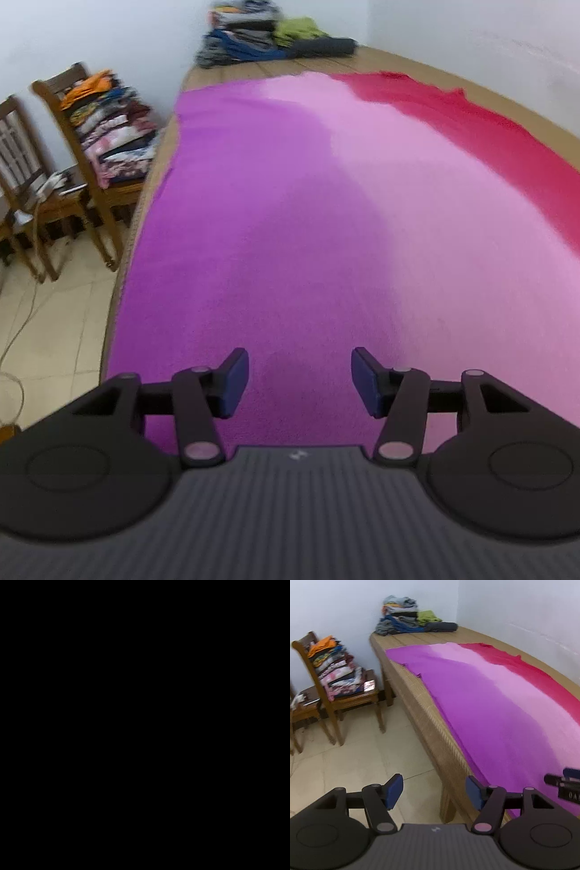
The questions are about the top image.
| camera depth of the point at x=472, y=514 | 0.039 metres |
| sensor-to-point at x=211, y=438 distance | 0.065 metres |
| camera-to-point at x=484, y=548 distance | 0.032 metres |
| the point at x=171, y=99 z-depth | 1.245 metres |
